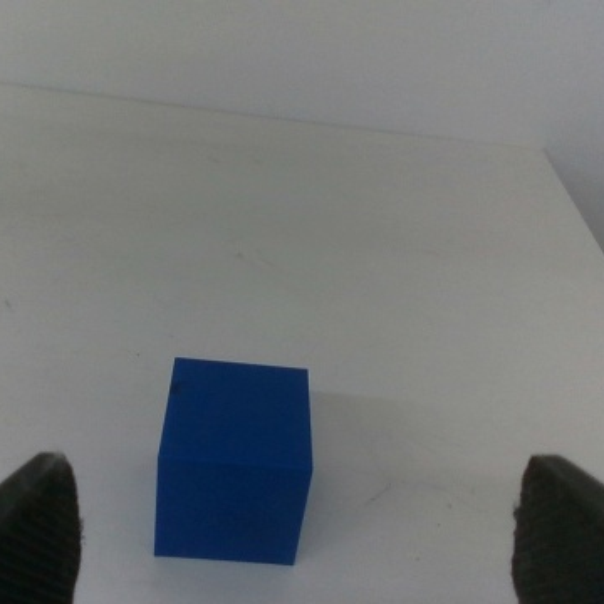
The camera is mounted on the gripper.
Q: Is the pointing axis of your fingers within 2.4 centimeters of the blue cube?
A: no
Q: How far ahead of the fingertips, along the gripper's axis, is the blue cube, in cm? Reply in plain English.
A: 10.7 centimeters in the pointing direction.
